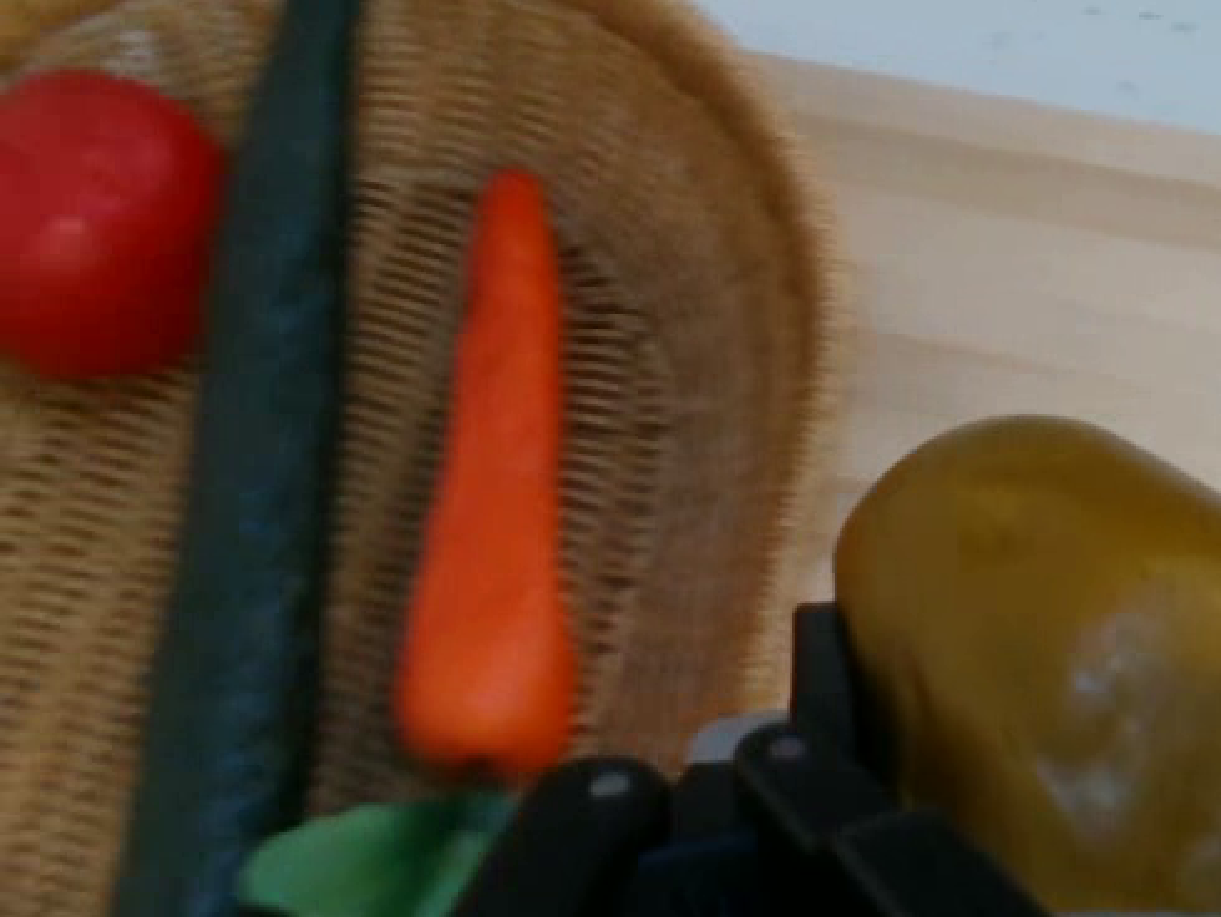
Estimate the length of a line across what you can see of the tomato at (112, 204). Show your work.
Physical size ≈ 7.4 cm
Endpoints: (112, 78), (112, 372)
Apparent size = 372 - 78 = 294 px
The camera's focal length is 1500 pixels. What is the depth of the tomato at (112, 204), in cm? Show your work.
Distance = focal length × physical size / apparent size = 1500 × 7.4 / 294 = 37.8 cm
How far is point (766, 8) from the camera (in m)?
0.490
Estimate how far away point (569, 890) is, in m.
0.114
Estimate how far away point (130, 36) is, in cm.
40.5
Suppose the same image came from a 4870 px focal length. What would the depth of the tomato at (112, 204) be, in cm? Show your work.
Distance = focal length × physical size / apparent size = 4870 × 7.4 / 294 = 122.6 cm
